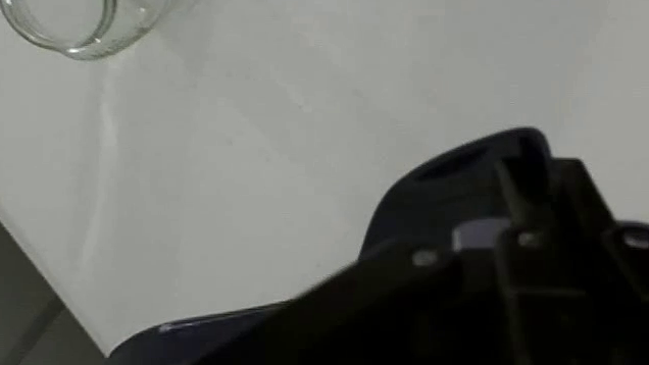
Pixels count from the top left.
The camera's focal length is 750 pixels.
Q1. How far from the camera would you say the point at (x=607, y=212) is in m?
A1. 0.14m.

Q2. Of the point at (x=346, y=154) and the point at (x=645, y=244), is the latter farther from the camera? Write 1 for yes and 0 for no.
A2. 0

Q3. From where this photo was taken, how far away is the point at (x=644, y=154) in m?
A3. 0.59m.

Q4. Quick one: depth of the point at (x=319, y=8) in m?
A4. 0.57m.

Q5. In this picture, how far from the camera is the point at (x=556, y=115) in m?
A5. 0.59m.

